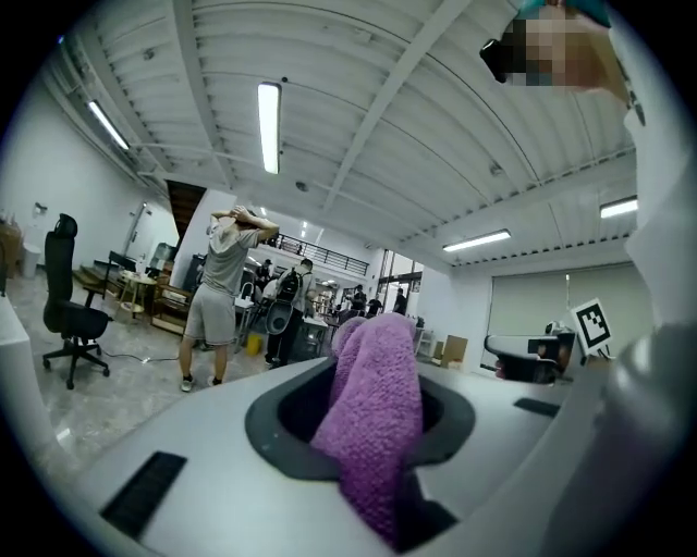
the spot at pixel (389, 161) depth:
169 centimetres
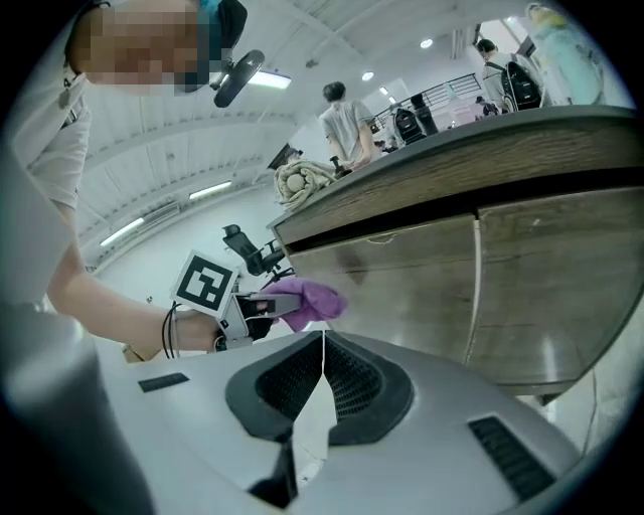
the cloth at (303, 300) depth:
26 centimetres
